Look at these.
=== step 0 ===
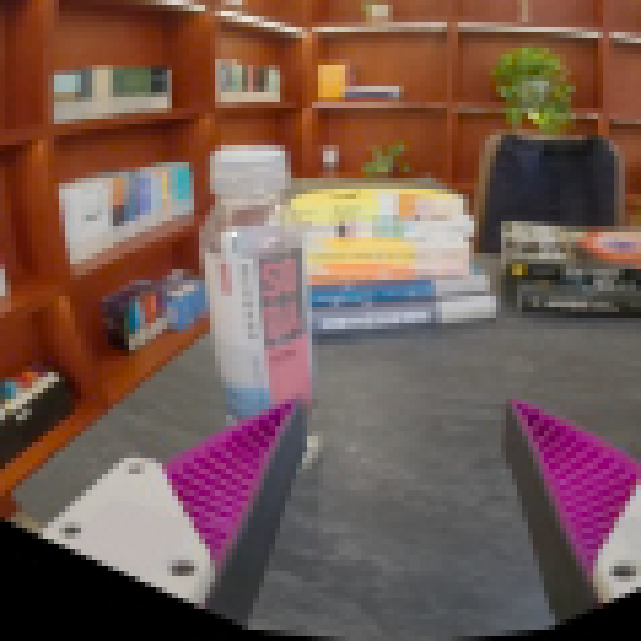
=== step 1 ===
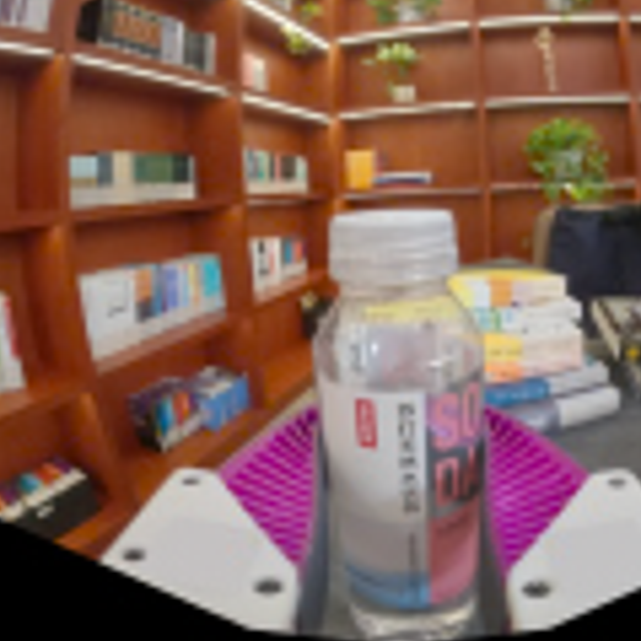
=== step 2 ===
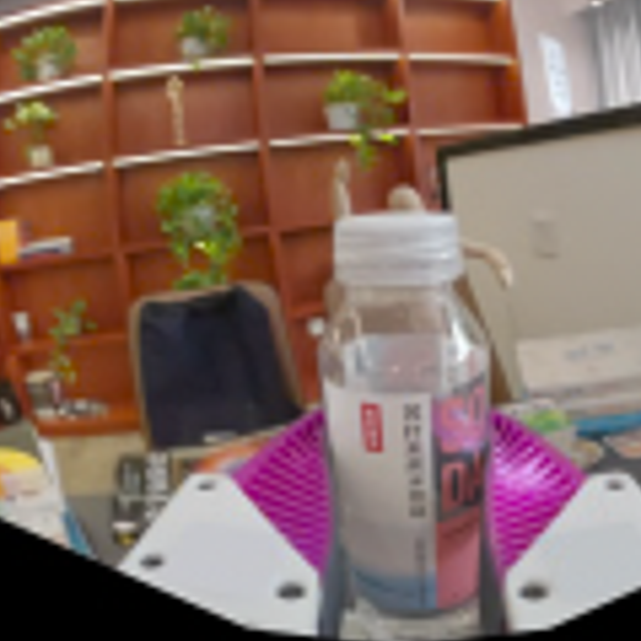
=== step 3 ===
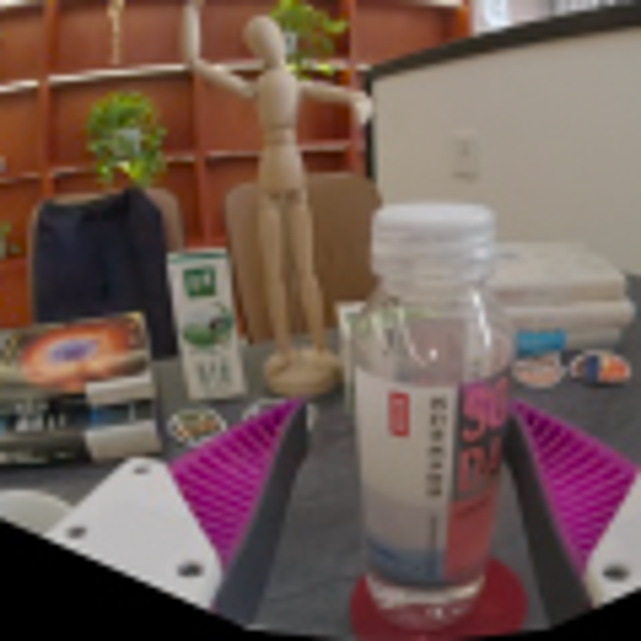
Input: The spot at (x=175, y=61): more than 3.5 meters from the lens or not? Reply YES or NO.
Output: NO.
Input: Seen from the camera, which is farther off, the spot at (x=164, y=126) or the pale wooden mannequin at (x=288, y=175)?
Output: spot at (x=164, y=126)
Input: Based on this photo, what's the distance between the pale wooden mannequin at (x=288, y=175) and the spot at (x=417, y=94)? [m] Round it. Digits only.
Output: 0.8
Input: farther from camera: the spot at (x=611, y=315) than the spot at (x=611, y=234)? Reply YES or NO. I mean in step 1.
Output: NO.
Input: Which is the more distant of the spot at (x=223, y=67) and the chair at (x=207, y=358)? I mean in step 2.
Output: spot at (x=223, y=67)
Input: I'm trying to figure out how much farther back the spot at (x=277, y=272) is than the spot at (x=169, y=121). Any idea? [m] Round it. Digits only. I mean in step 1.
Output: 0.6
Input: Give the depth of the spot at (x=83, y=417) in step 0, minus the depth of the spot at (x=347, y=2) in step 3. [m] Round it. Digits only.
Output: -0.6
